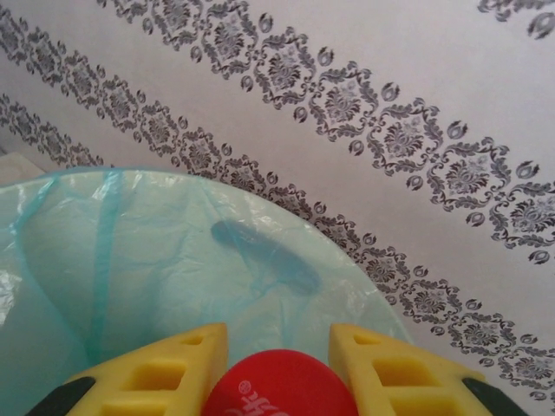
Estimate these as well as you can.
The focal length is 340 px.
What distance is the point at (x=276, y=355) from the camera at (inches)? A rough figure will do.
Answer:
3
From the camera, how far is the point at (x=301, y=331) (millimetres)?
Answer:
237
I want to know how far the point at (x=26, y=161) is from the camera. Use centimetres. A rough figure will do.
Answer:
55
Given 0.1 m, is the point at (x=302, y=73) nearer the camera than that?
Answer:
nope
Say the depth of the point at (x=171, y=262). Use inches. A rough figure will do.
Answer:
10
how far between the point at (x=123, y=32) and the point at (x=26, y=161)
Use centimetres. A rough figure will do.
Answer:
34
